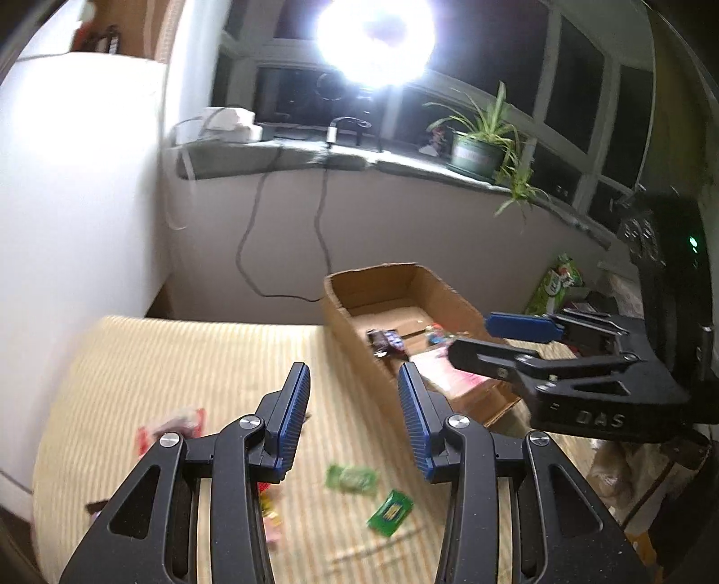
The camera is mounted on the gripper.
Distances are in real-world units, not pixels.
direct distance point (452, 440)–point (203, 363) - 29.7 cm.
further back: point (553, 127) or point (538, 232) - Point (553, 127).
point (279, 509) distance from viewpoint - 17.9 cm.
distance from point (553, 127) to point (279, 509) - 203.0 cm.
extra depth of point (203, 363) over point (452, 440) - 21.1 cm.
more distant of point (228, 157) / point (564, 170) - Point (564, 170).
point (228, 157) ↔ point (538, 232) distance - 87.3 cm.
